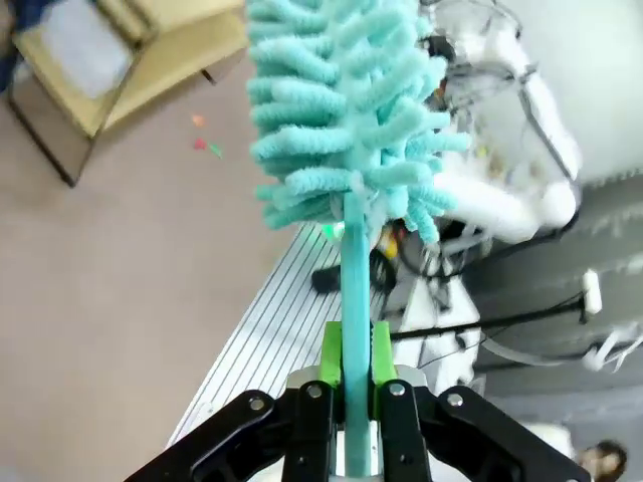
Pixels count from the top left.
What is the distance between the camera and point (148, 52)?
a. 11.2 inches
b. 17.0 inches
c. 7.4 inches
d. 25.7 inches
b.

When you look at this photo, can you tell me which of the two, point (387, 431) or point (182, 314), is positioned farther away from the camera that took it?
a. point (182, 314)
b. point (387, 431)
a.

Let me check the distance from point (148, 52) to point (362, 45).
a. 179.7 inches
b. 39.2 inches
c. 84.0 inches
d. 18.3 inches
d.

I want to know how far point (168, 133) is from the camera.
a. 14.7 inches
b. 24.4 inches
b.

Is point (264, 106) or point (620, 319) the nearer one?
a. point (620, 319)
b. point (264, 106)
b.

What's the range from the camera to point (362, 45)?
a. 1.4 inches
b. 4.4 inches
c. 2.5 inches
b.

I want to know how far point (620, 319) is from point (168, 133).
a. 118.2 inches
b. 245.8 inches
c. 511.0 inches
a.

